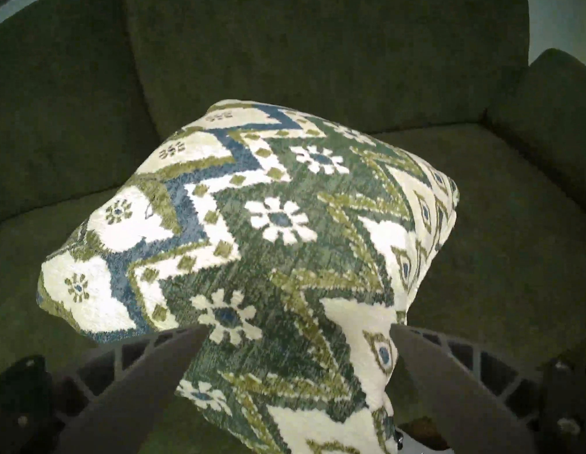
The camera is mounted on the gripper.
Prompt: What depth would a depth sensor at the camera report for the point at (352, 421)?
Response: About 17.3 cm.

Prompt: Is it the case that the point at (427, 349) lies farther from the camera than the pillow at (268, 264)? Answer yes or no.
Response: No.

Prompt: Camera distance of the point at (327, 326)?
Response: About 19.0 cm.

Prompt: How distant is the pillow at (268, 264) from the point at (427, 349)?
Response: About 13.8 cm.

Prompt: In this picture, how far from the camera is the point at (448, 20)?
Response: About 55.9 cm.

